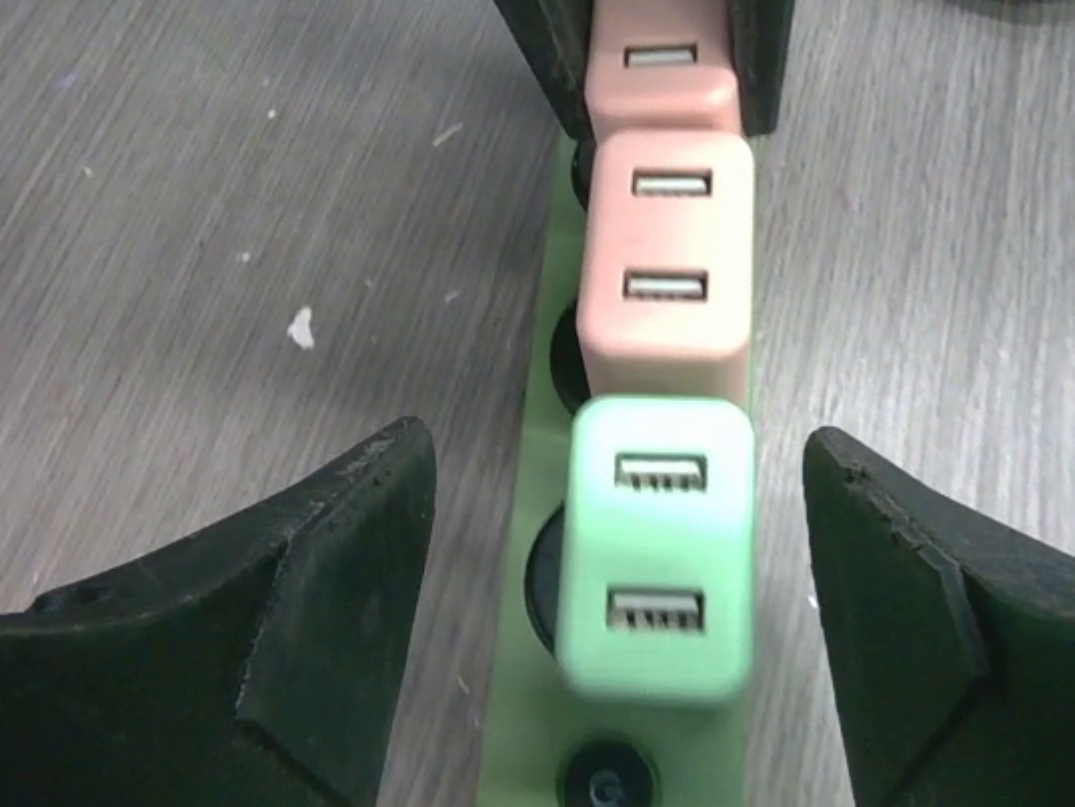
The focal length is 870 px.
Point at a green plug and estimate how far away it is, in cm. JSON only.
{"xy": [659, 525], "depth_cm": 11.3}
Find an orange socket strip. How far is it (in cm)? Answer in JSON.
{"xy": [671, 221], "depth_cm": 13.1}
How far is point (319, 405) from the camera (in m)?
0.20
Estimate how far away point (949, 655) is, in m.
0.08
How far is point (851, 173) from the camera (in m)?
0.23
